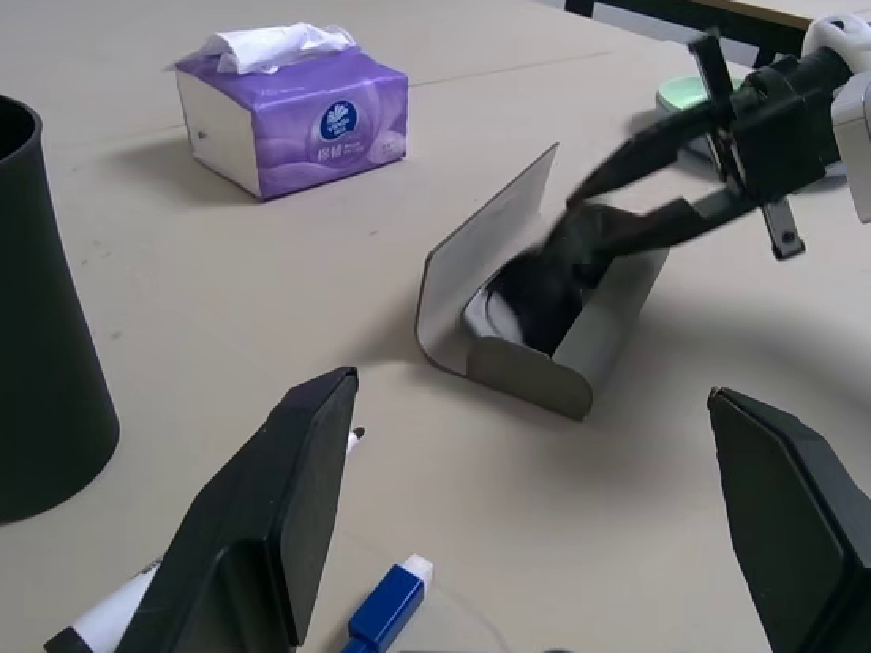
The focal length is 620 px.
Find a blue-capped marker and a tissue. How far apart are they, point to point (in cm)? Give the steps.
Blue-capped marker: at (383, 614), depth ≈ 18.6 cm
Tissue: at (316, 120), depth ≈ 38.1 cm
Difference across the image ≈ 23.9 cm
Depth difference = 38.1 − 18.6 = 19.5 cm
Distance = √(difference across the image² + depth difference²) = √(23.9² + 19.5²) = 30.8 cm
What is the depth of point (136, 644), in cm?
6.3
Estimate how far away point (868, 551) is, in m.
0.078
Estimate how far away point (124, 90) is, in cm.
51.2
